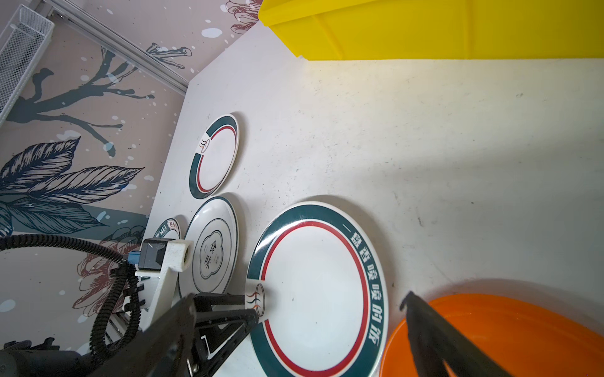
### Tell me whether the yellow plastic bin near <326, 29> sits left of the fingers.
no

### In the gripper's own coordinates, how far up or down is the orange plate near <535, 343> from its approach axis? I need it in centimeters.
4.8cm down

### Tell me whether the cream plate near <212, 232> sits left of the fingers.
yes

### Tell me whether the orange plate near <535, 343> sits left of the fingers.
no

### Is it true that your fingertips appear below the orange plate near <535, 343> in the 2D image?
no

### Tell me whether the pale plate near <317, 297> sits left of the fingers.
no

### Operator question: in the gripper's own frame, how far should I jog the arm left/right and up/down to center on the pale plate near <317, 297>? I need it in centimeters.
2.0cm right, 12.0cm down

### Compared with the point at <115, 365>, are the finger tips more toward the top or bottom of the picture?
top

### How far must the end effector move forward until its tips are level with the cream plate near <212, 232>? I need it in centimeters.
roughly 25.0cm

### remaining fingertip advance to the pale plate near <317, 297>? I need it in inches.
roughly 3.7in

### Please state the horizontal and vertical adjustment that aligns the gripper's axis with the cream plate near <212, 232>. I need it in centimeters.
15.8cm left, 15.9cm down

